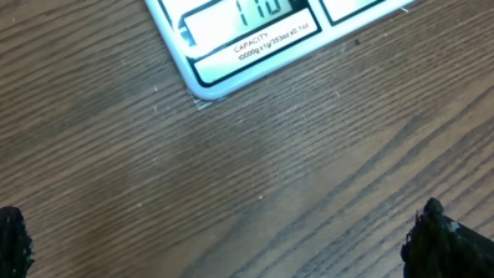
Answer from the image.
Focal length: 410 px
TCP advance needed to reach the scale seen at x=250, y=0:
0.13 meters
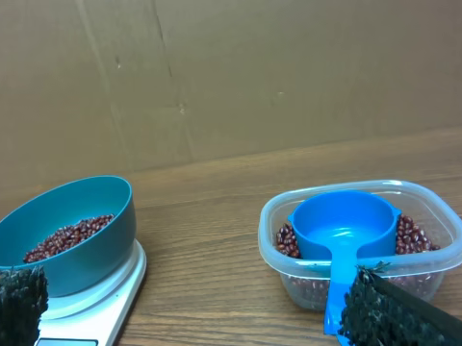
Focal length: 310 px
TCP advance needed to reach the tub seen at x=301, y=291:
0.13 meters
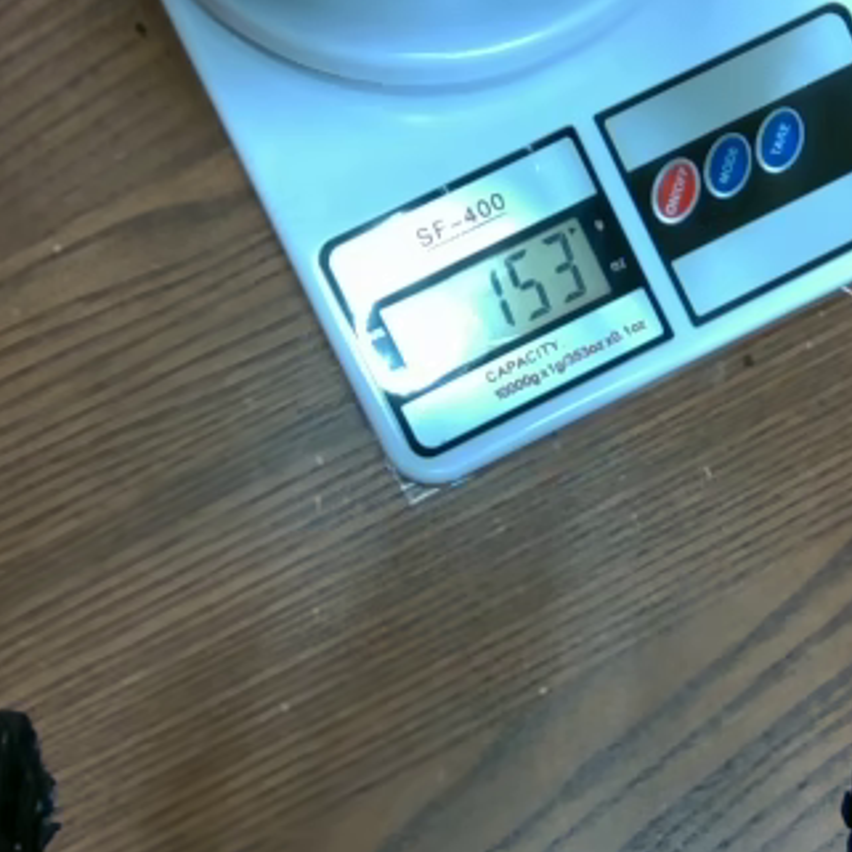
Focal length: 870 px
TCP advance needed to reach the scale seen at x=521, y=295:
0.13 meters
